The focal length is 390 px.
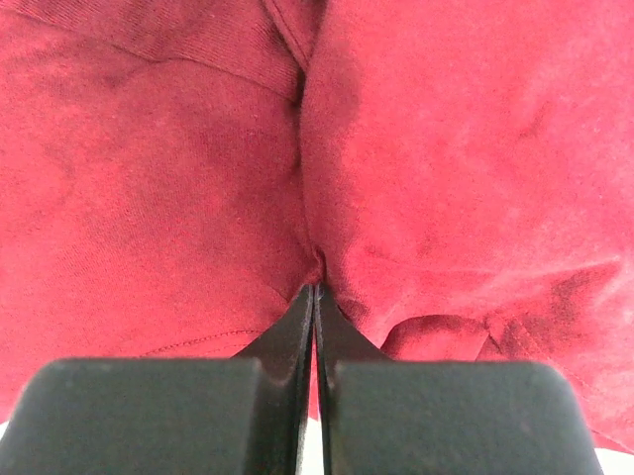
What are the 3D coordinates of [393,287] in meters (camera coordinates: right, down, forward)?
(0.029, 0.017, 0.149)

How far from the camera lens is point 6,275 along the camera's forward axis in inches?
5.63

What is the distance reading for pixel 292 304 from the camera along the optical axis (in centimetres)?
11.9

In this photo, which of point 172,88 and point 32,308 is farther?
point 32,308

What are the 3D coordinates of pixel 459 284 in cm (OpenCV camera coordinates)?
(5.6, 1.7, 15.4)

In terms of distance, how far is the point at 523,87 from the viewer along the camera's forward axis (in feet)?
0.392

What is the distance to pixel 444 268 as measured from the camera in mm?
147

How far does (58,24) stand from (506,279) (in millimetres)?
177

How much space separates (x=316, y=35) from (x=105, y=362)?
4.49 inches

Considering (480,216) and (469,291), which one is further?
(469,291)

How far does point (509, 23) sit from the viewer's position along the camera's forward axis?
0.113 m

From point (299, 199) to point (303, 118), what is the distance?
3.0 centimetres

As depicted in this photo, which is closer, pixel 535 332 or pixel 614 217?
pixel 614 217

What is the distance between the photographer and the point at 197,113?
128mm

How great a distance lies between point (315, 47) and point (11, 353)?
166 millimetres

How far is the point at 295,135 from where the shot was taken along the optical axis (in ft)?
0.445

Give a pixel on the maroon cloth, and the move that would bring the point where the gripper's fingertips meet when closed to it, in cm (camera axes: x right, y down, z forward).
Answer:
(436, 168), offset (4.1, -4.4, -1.9)

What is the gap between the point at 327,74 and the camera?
119 mm
